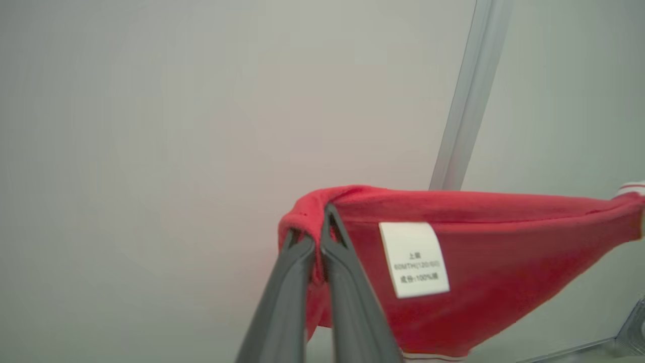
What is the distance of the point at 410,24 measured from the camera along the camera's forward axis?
12.19 inches

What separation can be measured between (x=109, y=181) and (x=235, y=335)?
0.278 meters

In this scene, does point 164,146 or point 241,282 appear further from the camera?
point 241,282

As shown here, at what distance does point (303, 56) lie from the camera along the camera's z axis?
28.5 centimetres

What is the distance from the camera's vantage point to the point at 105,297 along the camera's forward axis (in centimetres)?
30.1

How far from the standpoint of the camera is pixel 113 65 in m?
0.234

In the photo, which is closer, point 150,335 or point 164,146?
point 164,146

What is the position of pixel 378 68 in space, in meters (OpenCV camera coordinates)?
(0.073, -0.163, 0.316)

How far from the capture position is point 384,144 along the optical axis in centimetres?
35.4

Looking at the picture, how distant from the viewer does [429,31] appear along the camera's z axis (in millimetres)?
320

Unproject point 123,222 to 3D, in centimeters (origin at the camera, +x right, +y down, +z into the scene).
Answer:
(-23.5, 3.4, 28.2)

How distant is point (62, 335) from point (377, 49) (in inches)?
21.70

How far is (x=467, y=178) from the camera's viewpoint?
16.08 inches

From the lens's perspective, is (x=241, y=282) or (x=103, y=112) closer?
(x=103, y=112)

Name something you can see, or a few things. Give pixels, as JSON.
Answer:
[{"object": "white label", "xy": [414, 259]}, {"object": "garment", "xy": [503, 252]}]

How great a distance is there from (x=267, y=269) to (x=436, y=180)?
30.4cm

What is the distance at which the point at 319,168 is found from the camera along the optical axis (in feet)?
1.101

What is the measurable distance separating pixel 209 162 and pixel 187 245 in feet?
0.375
